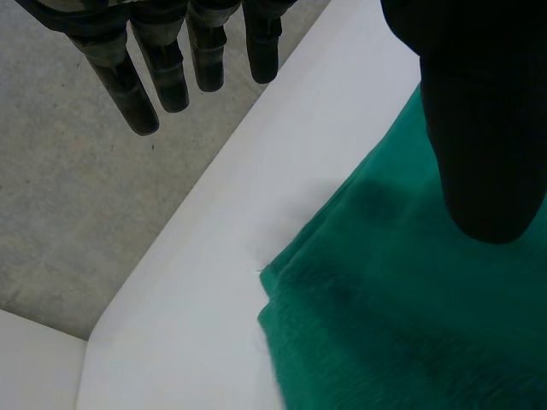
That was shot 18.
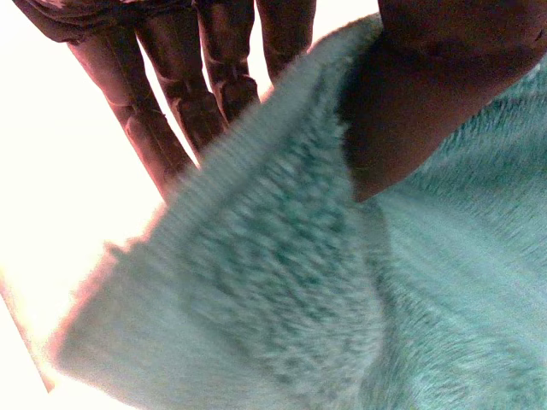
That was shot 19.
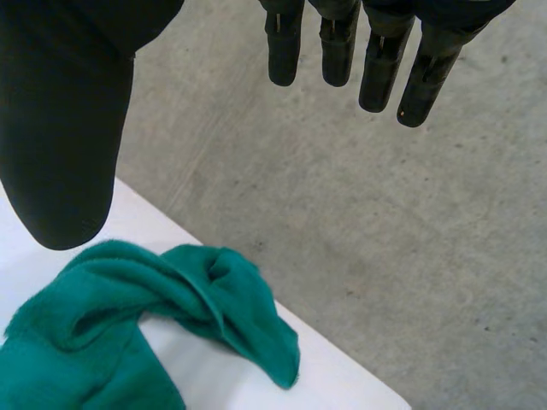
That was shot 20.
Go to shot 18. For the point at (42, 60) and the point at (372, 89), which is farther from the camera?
The point at (42, 60) is deeper.
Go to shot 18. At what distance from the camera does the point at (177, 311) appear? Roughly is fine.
Estimated at 0.38 m.
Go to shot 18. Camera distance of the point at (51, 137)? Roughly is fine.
About 0.53 m from the camera.
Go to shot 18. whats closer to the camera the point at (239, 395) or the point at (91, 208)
The point at (239, 395).
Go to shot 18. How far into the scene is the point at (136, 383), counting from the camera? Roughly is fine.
0.35 m, roughly.
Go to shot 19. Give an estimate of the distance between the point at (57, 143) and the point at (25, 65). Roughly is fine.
Looks like 0.14 m.
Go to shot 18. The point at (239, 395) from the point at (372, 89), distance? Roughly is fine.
0.29 m or so.
